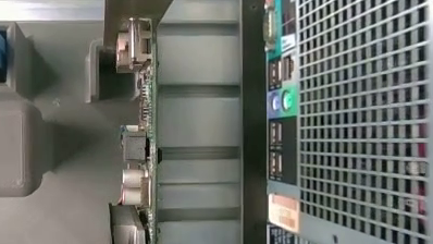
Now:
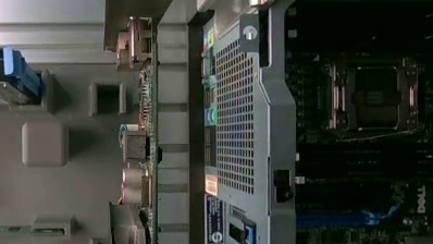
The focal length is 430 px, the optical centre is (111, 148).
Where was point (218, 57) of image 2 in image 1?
[303, 0]
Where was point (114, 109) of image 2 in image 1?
[127, 91]
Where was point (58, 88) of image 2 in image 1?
[38, 61]
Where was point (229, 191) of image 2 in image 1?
[333, 230]
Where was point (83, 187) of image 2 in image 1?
[76, 214]
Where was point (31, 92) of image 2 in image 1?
out of view
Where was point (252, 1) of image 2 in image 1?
out of view
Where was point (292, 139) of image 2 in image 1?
out of view
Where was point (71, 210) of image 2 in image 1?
out of view
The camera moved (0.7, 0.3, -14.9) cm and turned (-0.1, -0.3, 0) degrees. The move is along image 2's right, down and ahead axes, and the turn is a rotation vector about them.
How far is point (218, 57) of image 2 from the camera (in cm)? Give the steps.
Match in image 1: (303, 0)
Lens distortion: small
Corrected for the turn = (303, 0) rotated by (0.1, 0.3, 0) degrees = (306, -1)
Shift in x = 306 - 218 = 88 px
Pixels from centre = 306 - 111 = 195 px
Depth = (focal length · move right - pixels from centre · move ahead) / shift = (430 · 0.7 - 195 · (-14.9)) / 88 = (301 - (-2905.5)) / 88 = 3206.5 / 88 = 36.4 cm
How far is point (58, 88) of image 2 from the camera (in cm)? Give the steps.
Match in image 1: (38, 61)
Lens distortion: small
Corrected for the turn = (38, 61) rotated by (0.1, 0.3, 0) degrees = (40, 60)
Shift in y = 60 - 88 = -28 px
Pixels from centre = 60 - 148 = -88 px
Depth = (focal length · move down - pixels from centre · move ahead) / shift = (430 · 0.3 - (-88) · (-14.9)) / (-28) = (129 - 1311.2) / (-28) = -1182.2 / (-28) = 42.2 cm
